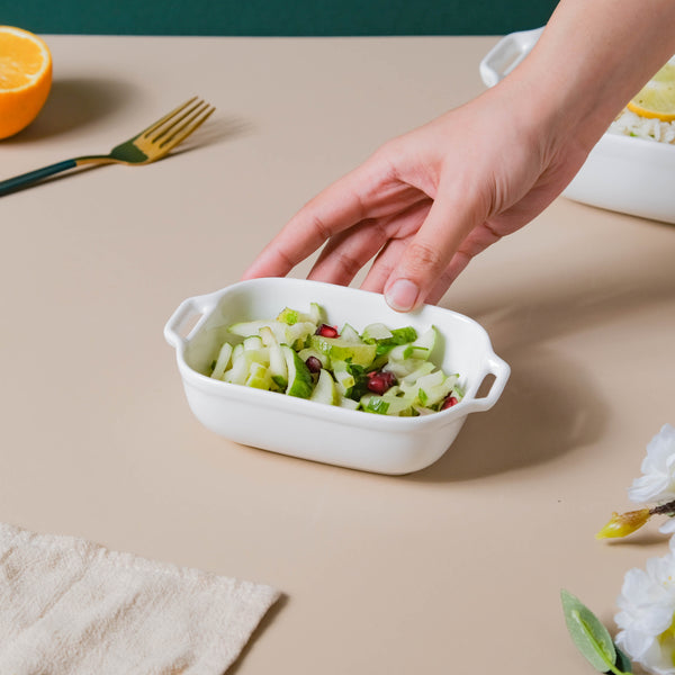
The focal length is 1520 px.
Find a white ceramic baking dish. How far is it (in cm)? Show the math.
Pixel: (316, 416)
Endpoints: (164, 335), (492, 403)
Apparent span = sqrt((492 - 164)^2 + (403 - 335)^2) = 335 px
Real span: about 15.8 cm
Depth = focal length * real span / apparent span = 1520 * 15.8 / 335 = 71.7 cm
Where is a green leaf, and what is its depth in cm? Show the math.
Pixel: (588, 633)
Endpoints: (561, 591), (610, 669)
Apparent span = sqrt((610 - 561)^2 + (669 - 591)^2) = 92 px
Real span: about 3.9 cm
Depth = focal length * real span / apparent span = 1520 * 3.9 / 92 = 64.4 cm
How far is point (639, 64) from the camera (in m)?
0.82
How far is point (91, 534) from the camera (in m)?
0.69
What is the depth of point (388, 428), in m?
0.69
